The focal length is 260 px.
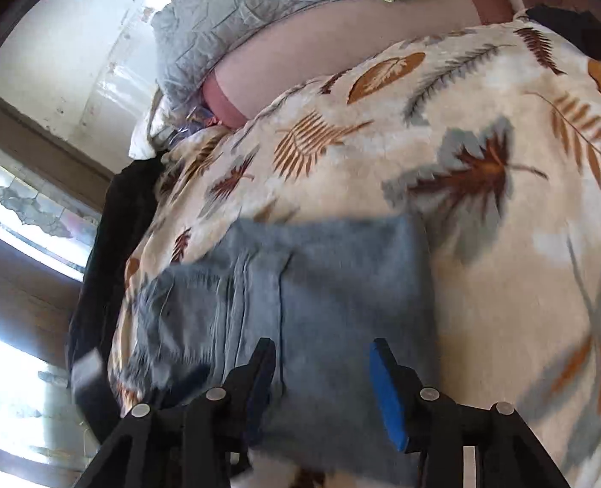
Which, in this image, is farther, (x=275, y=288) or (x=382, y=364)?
(x=275, y=288)

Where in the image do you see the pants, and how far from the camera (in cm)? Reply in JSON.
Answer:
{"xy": [336, 280], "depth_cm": 19.7}

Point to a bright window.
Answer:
(24,239)

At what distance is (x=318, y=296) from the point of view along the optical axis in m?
0.198

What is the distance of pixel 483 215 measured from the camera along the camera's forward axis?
16.5 cm

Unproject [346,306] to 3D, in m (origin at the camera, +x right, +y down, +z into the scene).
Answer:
(0.033, 0.044, 0.182)

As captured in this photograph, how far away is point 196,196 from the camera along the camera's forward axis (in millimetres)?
539

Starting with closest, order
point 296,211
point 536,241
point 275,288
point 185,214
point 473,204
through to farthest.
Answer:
point 536,241 < point 473,204 < point 275,288 < point 296,211 < point 185,214

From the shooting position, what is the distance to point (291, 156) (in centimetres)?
36.9

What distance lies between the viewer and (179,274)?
33.7 centimetres

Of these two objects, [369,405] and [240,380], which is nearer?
[240,380]

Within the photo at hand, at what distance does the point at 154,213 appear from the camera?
27.26 inches

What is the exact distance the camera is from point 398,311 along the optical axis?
0.157 m

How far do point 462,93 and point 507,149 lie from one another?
11.3cm

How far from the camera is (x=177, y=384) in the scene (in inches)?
8.47

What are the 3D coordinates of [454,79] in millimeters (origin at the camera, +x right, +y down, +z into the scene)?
(191, -222, 248)

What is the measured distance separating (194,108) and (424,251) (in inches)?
28.94

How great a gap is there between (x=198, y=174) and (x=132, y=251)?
0.292 m

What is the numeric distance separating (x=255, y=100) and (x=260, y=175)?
319 millimetres
